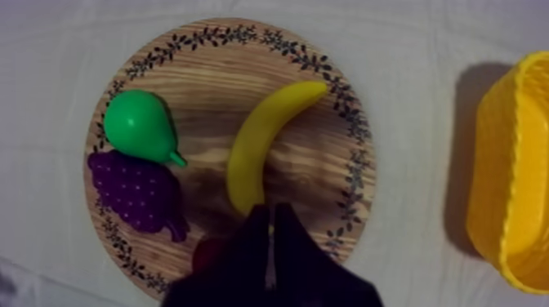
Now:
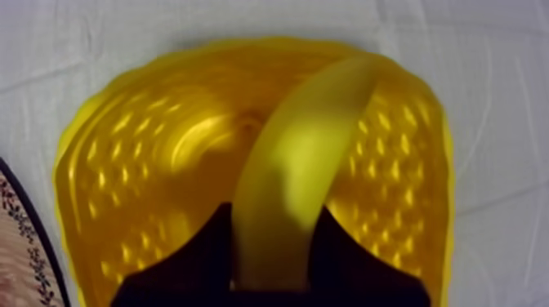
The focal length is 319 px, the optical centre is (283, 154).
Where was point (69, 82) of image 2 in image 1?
[413, 37]
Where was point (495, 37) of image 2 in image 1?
out of view
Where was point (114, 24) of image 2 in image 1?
[445, 16]
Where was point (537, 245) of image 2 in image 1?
out of view
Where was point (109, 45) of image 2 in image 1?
[442, 27]
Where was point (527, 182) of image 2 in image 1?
out of view
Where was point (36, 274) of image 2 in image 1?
[349, 175]
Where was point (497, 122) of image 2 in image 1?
out of view
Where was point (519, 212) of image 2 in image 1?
out of view
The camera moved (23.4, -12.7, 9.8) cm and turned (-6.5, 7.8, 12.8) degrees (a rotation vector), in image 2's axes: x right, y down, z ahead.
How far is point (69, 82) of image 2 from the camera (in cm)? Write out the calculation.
In image 1: (413, 37)
Lens distortion: too large to triangulate
Depth ~ 20.6 cm
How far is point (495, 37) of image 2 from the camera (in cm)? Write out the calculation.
In image 1: out of view, so can't triangulate
Depth ~ 25.4 cm
